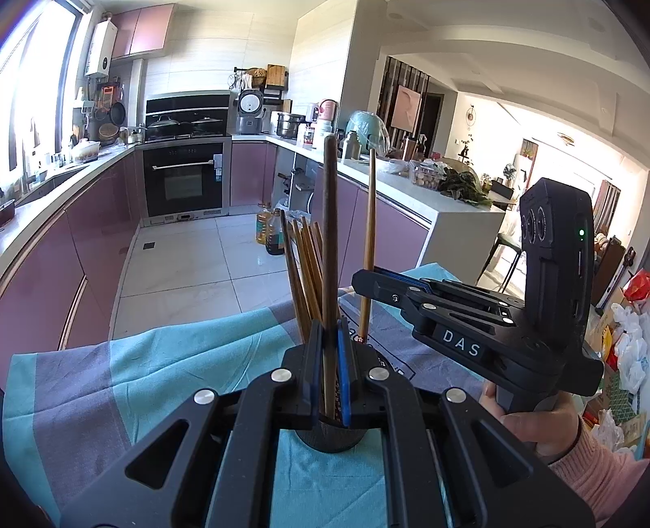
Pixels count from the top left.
Of the point at 430,247 and the point at 260,183, the one with the larger depth is the point at 260,183.
The point at 412,368 has a depth from the camera of 318 mm.
Between the point at 346,232 and the point at 290,408, the one that comes first in depth is the point at 290,408.
The point at 501,83 has a depth from the camera of 2292 mm.
The distance from the camera to the point at 213,228 is 2015 mm.
